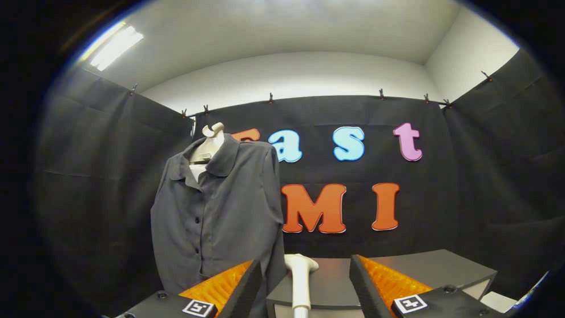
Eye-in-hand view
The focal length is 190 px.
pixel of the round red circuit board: No round red circuit board in view
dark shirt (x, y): [218, 218]
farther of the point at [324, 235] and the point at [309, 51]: The point at [309, 51]
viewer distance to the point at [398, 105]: 1128 millimetres
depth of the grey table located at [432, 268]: 304 millimetres
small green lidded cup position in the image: Can't see any small green lidded cup
